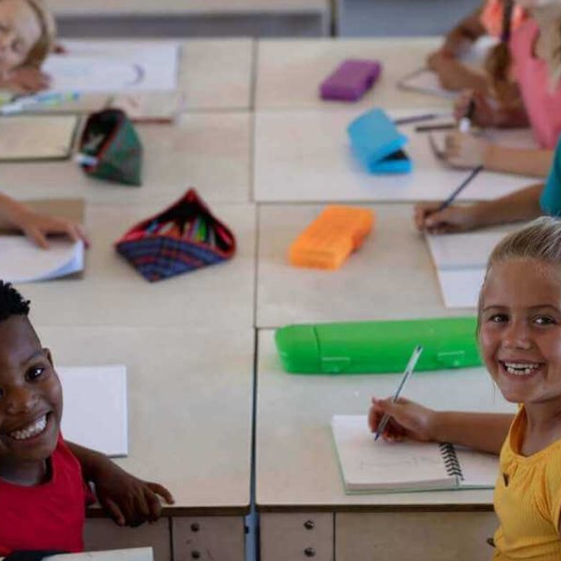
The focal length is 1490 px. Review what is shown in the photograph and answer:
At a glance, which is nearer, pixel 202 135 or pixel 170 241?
pixel 170 241

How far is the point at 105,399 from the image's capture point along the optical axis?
2.09m

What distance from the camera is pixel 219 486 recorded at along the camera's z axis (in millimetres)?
1903

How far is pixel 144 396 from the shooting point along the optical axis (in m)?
2.12

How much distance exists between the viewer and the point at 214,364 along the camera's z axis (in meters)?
2.20

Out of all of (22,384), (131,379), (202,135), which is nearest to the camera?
(22,384)

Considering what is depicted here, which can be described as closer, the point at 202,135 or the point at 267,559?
the point at 267,559

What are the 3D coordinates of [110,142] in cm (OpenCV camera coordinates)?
(-34, -27, 294)

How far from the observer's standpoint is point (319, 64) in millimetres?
3696

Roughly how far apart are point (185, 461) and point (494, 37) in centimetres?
191

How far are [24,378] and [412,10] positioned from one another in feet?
13.6

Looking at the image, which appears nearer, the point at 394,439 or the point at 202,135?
the point at 394,439

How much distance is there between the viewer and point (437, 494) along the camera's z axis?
1.88 m

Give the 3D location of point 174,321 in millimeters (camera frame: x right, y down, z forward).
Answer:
(-167, 65, 2337)

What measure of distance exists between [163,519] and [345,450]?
0.26 meters

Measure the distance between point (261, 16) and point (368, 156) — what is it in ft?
7.57

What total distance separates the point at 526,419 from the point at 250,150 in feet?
4.71

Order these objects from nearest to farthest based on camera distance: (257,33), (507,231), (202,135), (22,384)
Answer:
(22,384)
(507,231)
(202,135)
(257,33)

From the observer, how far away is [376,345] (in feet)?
7.10

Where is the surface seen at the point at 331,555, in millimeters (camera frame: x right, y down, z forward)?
(64, 351, 1908)

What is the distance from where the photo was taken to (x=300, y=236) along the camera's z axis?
2.63 meters

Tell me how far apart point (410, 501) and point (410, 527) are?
0.15 feet

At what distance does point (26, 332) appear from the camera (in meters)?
1.79
